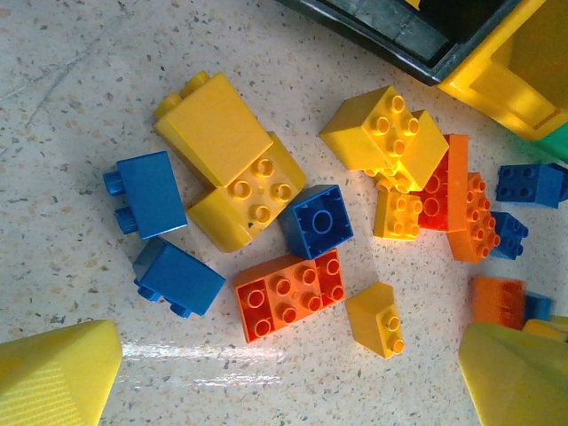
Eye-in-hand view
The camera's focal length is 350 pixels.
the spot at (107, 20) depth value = 15.0 centimetres.
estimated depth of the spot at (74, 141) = 14.8 centimetres.
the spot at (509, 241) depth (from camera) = 27.6 centimetres.
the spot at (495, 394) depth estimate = 7.8 centimetres.
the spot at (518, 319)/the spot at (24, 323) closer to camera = The spot at (24, 323).
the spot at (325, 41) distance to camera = 20.5 centimetres.
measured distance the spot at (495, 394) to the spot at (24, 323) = 17.0 centimetres.
